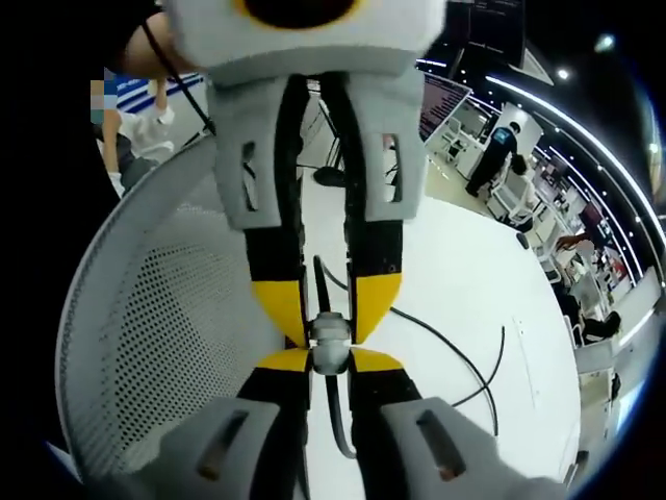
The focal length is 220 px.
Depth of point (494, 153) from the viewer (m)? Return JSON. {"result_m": 2.408}
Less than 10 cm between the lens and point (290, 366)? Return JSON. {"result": true}
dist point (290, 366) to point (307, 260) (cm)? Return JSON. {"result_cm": 29.3}
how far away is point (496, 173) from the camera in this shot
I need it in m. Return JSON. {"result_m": 2.605}
